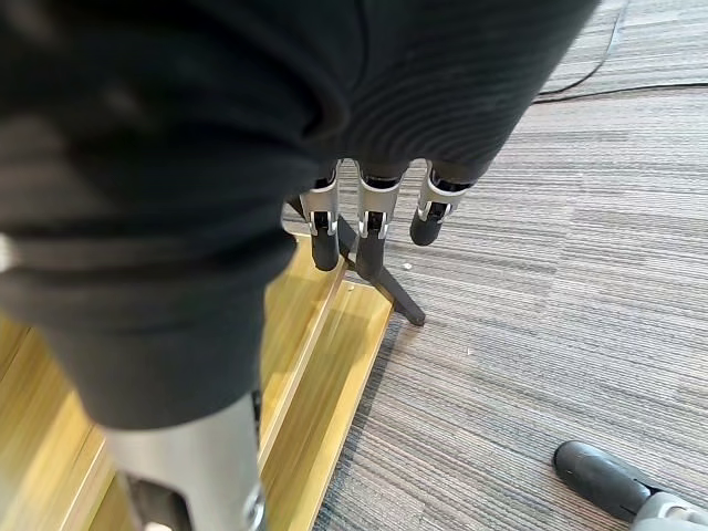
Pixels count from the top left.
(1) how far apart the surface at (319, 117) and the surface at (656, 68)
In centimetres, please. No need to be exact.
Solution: 87 centimeters
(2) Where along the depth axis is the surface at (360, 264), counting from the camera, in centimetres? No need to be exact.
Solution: 17 centimeters
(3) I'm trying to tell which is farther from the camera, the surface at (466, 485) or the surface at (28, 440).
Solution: the surface at (466, 485)
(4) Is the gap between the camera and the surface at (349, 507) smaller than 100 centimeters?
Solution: yep
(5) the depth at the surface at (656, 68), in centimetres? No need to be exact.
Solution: 60 centimeters
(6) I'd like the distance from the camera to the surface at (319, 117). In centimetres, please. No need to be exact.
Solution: 5 centimeters
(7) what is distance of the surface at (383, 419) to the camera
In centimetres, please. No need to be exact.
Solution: 59 centimeters
